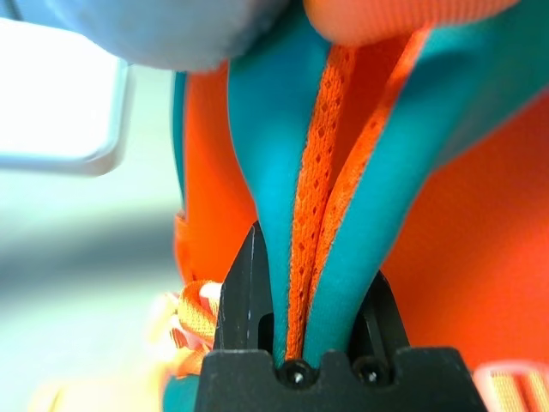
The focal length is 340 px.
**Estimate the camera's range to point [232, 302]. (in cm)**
approximately 8.0 centimeters

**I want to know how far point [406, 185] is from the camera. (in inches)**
approximately 2.5 inches

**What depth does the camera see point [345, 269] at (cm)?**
approximately 6.9 centimeters

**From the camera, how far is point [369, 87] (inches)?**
approximately 2.6 inches

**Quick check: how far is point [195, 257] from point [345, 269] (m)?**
approximately 0.122 meters

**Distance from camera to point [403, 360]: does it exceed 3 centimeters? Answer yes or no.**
yes

